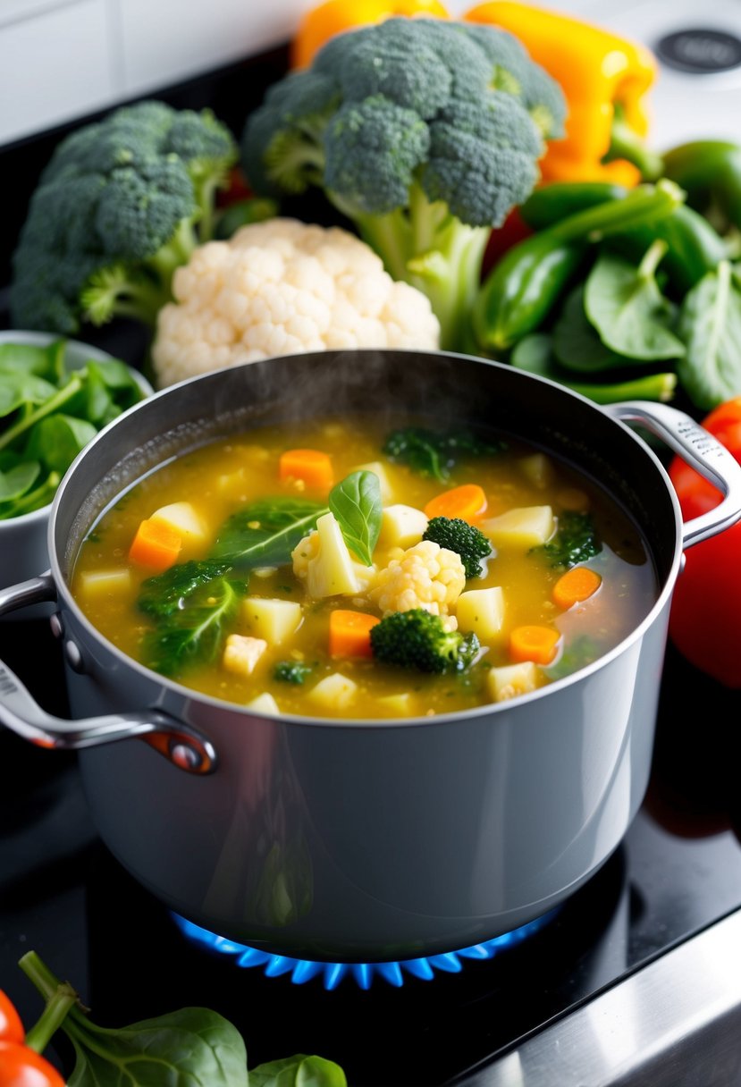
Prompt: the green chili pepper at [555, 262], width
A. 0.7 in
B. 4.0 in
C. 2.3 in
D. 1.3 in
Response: D. 1.3 in

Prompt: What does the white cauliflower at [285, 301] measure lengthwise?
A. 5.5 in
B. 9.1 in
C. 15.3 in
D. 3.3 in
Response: A. 5.5 in

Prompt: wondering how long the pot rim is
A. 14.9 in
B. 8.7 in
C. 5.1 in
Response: B. 8.7 in

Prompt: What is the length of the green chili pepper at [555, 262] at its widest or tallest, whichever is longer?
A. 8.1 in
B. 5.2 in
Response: B. 5.2 in

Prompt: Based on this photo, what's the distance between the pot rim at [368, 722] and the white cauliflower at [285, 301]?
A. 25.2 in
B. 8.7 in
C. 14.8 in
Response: C. 14.8 in

